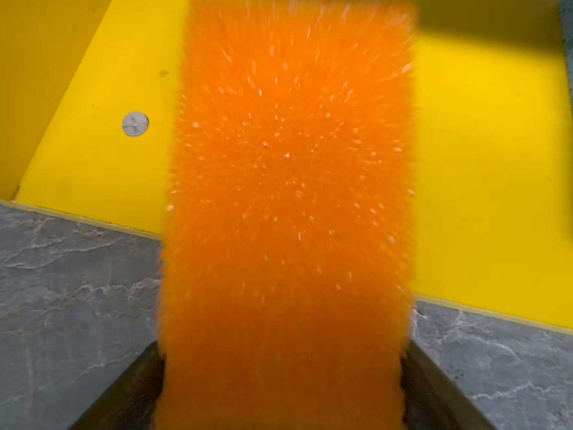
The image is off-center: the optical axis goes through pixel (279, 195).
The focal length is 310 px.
Relative to the camera, what is the 3D location of the rectangular orange foam sponge? Give three values in centimeters along the axes x forward, y right, z up.
Answer: 7.9, 0.1, -3.1
